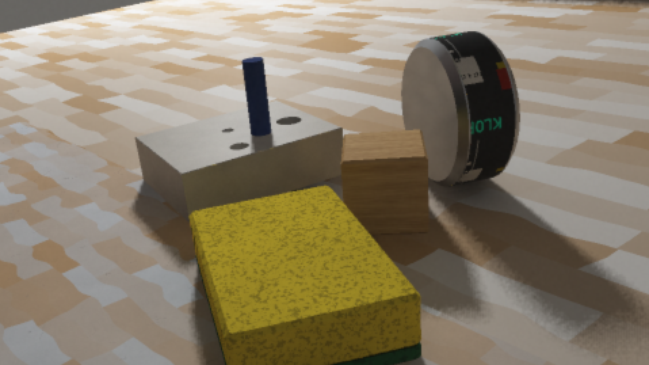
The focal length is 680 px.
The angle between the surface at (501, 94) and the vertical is 25°.
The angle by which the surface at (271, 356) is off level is 90°.
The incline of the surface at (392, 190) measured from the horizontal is 90°.
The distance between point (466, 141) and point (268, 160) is 0.114 metres.
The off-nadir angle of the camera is 67°.
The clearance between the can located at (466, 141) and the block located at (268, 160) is 0.040 metres.
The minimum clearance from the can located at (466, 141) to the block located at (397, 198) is 0.012 metres.
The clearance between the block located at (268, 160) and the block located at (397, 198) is 0.036 metres.
